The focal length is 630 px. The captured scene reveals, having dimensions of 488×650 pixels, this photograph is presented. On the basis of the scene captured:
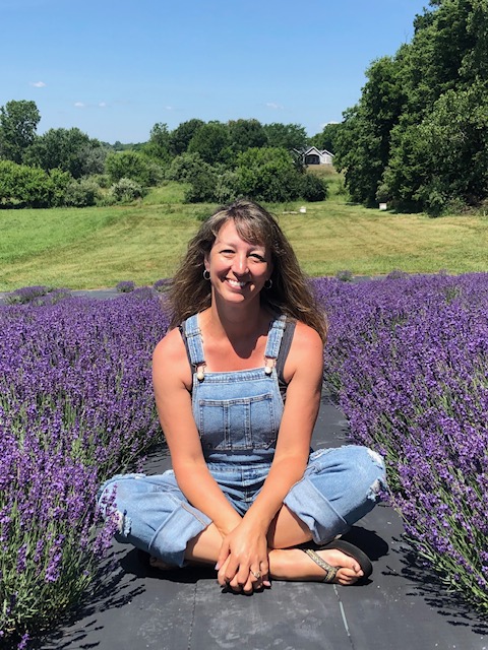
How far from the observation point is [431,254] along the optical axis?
17.2m

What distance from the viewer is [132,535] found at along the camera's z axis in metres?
2.04

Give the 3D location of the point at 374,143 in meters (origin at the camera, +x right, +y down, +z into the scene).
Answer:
(7.68, -10.67, 36.94)

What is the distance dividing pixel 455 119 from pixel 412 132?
5723 mm

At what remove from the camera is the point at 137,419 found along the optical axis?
2852 millimetres

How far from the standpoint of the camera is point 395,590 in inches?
75.0

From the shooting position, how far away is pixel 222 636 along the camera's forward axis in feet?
5.63

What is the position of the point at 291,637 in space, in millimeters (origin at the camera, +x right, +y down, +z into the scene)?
(128, 846, 1699)

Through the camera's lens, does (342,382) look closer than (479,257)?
Yes

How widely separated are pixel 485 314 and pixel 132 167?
58.5m

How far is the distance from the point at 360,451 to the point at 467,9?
31.4 m

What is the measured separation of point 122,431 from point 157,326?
1.61 m

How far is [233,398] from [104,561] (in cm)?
70

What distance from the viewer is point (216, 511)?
78.9 inches

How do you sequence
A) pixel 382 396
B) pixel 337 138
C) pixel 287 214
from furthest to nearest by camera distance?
pixel 337 138
pixel 287 214
pixel 382 396

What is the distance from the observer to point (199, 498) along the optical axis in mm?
2043

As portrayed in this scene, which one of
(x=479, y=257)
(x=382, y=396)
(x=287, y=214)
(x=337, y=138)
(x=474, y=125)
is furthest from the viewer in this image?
(x=337, y=138)

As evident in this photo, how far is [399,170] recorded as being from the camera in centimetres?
3238

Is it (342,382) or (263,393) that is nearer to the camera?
(263,393)

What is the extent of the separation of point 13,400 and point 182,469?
1.03 metres

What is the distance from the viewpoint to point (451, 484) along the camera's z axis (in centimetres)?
182

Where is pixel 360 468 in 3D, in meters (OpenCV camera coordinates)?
(0.38, 0.46, 2.03)
